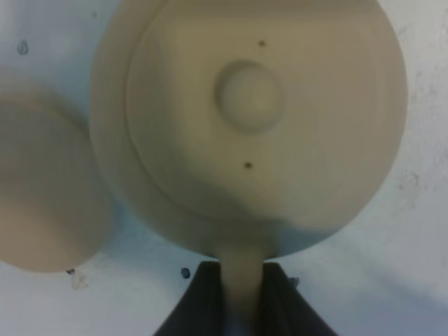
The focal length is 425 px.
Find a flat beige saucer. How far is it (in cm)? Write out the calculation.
Pixel: (42, 197)
Edge pixels: (55, 110), (55, 270)
Apparent size = 270 − 110 = 160 px
Actual size ≈ 9.7 cm
Depth = focal length × actual size / apparent size = 425 × 9.7 / 160 = 25.8 cm
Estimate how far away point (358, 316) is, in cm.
25.4
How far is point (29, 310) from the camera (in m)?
0.297
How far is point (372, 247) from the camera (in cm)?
23.6
